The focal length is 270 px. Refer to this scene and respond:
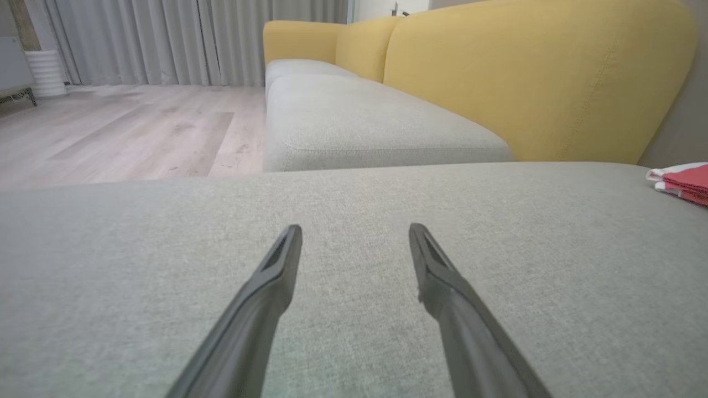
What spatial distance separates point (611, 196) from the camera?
28.9cm

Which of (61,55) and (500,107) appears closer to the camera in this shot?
(500,107)

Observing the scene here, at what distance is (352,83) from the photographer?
1.04m

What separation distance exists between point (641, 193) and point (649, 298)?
9.46 inches

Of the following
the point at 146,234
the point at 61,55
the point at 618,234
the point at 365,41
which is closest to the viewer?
the point at 146,234

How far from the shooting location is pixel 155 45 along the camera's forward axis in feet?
8.93

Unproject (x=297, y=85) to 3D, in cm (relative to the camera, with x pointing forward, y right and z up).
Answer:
(100.4, -21.3, 47.1)

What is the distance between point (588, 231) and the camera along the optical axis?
216 millimetres

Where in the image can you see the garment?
(681,182)

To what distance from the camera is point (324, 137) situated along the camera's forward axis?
0.53 metres

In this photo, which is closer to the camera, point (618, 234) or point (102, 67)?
point (618, 234)

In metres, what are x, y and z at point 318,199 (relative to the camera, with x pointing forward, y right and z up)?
(0.238, -0.031, 0.010)

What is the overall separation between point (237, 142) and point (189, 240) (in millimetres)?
1463

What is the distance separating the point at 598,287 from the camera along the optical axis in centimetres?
16.3

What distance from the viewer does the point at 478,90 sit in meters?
0.80

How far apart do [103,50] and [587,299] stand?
4.03 meters

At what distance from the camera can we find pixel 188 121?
1.73m

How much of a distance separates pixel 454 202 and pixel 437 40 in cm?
99.8
